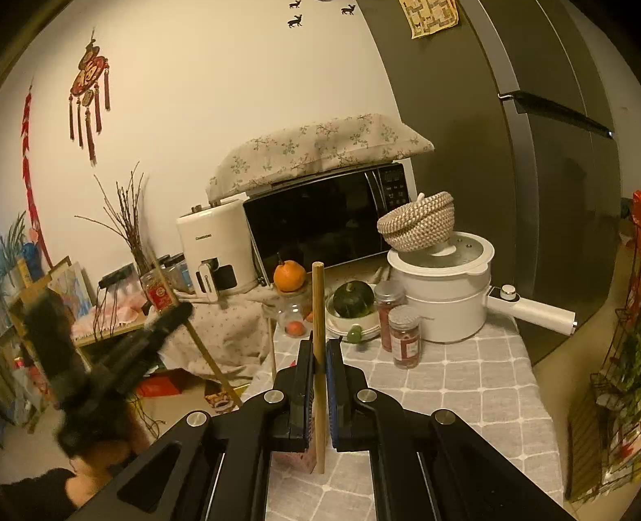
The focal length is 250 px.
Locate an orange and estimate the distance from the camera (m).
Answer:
(289,276), 0.576 m

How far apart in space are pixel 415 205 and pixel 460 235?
0.577 feet

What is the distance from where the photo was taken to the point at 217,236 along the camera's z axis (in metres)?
0.691

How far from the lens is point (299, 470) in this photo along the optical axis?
11.04 inches

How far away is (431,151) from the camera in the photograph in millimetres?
558

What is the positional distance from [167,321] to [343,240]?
1.748 feet

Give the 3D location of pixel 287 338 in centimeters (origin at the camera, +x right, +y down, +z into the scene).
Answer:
(-8.5, 20.1, 62.5)

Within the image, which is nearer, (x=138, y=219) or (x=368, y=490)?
(x=368, y=490)

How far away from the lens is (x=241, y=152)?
0.558 metres

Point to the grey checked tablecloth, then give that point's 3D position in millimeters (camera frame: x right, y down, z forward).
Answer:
[449,388], at (229, 220, 358)

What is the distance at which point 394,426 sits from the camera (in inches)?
2.33

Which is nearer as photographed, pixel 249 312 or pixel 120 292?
pixel 249 312

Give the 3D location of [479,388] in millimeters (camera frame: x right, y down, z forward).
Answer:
(278, 215, 329)

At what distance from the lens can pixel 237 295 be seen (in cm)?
73.9

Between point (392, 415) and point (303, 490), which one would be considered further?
point (303, 490)

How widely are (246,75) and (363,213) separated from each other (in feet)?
2.433

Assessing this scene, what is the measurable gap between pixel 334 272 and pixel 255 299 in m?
0.248

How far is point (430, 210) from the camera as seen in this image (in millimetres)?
422

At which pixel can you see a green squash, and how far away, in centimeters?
[352,298], 55.7 centimeters

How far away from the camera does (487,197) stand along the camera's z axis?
0.545 metres

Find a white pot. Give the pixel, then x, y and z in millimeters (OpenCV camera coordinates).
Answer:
(446, 298), at (229, 65, 412)

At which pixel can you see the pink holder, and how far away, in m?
[292, 459], 0.266 m

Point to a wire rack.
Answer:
(622,383)
